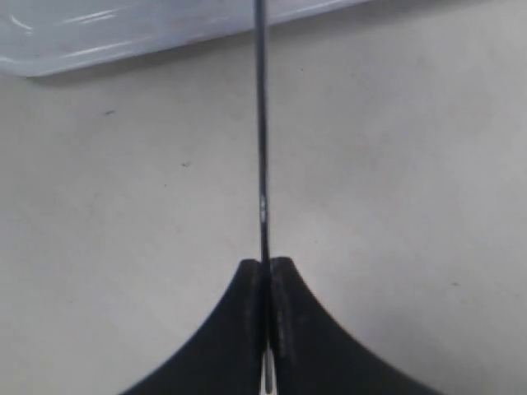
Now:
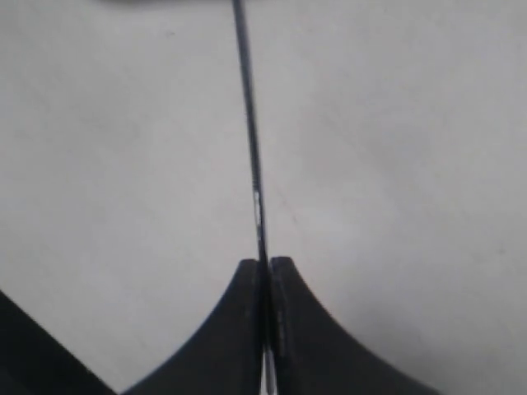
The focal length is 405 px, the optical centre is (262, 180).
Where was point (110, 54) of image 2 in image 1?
[63, 146]
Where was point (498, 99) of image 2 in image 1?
[422, 145]
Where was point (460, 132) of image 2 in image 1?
[394, 179]
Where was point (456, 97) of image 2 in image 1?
[384, 148]
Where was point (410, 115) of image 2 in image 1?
[346, 168]
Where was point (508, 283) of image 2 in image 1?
[468, 314]
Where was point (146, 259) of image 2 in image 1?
[117, 336]
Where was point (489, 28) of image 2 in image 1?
[401, 85]
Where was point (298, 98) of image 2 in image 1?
[242, 164]
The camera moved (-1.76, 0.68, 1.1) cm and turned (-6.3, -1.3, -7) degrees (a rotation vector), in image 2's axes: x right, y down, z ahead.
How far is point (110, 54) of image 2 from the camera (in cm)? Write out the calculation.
Same point in image 1: (63, 146)
Lens distortion: small
Corrected for the turn = (63, 146) rotated by (6.3, 1.3, 7) degrees = (79, 77)
Disparity in x = 79 - 110 = -31 px
Pixels from centre = 79 - 262 = -183 px
Depth = (focal length * move right - pixels from centre * move ahead) / disparity = (405 * (-1.76) - (-183) * 1.1) / (-31) = (-712.8 - (-201.3)) / (-31) = -511.5 / (-31) = 16.5 cm
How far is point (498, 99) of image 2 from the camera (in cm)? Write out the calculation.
Same point in image 1: (422, 145)
Lens distortion: small
Corrected for the turn = (422, 145) rotated by (6.3, 1.3, 7) degrees = (441, 120)
Disparity in x = 441 - 498 = -57 px
Pixels from centre = 441 - 262 = 179 px
Depth = (focal length * move right - pixels from centre * move ahead) / disparity = (405 * (-1.76) - 179 * 1.1) / (-57) = (-712.8 - 196.9) / (-57) = -909.7 / (-57) = 16.0 cm
